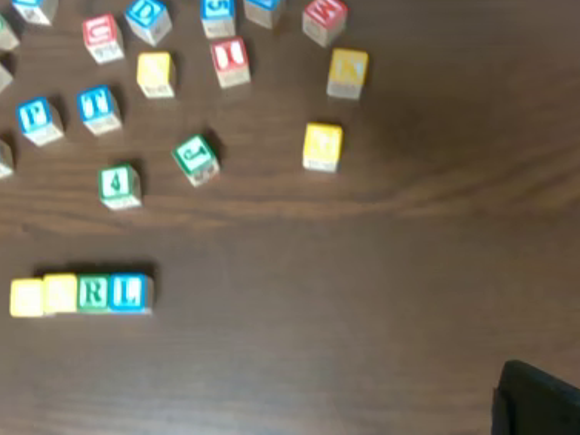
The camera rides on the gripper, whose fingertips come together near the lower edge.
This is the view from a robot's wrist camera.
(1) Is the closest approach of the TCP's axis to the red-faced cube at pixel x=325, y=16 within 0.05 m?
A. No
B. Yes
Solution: A
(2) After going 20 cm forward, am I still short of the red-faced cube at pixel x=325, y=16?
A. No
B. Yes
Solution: B
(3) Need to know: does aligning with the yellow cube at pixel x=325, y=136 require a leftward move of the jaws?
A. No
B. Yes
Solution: A
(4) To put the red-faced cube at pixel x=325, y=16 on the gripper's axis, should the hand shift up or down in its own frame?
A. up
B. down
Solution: A
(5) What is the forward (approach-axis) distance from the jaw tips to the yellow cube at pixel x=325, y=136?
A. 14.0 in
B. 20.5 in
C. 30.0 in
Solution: A
